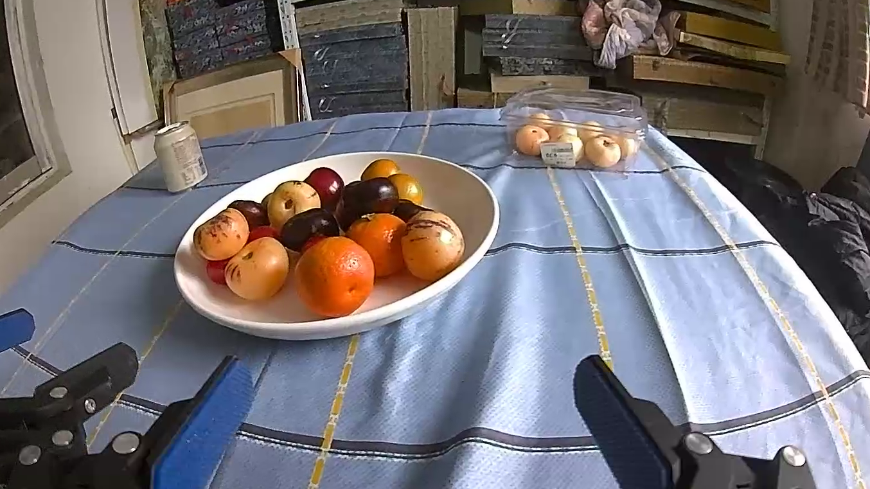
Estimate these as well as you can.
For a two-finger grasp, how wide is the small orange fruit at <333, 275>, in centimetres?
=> 4.5
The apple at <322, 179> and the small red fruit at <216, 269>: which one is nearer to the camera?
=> small red fruit
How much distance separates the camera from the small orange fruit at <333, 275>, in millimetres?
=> 219
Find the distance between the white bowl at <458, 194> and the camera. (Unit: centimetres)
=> 33.9
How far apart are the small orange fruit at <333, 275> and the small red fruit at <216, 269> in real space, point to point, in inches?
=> 4.3
